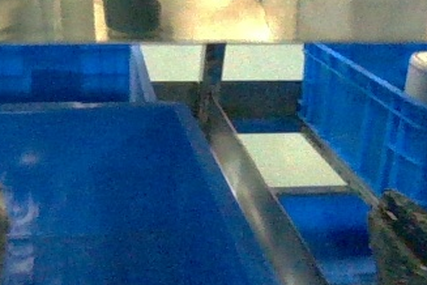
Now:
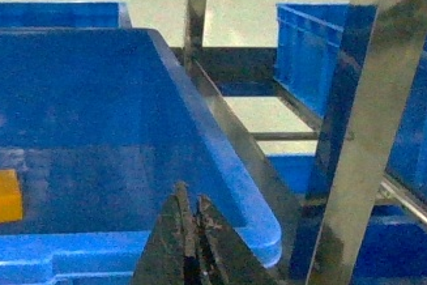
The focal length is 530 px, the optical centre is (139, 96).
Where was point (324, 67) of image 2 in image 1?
[365, 118]
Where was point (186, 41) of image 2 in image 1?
[203, 75]
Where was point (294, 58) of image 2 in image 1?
[325, 99]
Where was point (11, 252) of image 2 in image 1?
out of view
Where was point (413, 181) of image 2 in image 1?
out of view
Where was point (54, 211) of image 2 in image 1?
out of view
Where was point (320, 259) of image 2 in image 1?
out of view
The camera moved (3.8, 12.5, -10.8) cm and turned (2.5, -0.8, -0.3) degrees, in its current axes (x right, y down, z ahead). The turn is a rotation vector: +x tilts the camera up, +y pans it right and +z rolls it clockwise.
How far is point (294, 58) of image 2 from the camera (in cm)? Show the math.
Same point in image 1: (325, 99)
Lens distortion: small
Without the rotation = (325, 99) rotated by (-2.5, 0.8, 0.3) degrees = (334, 123)
Shift in y = 123 − 58 = 65 px
Pixels from centre = 123 − 96 = 27 px
Depth = (focal length × move down − pixels from centre × move ahead) / shift = (530 × 12.5 − 27 × (-10.8)) / 65 = (6625 − (-291.6)) / 65 = 6916.6 / 65 = 106.4 cm
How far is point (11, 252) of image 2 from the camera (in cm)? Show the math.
Same point in image 1: out of view, so can't triangulate
Estimated depth ≈ 24.3 cm
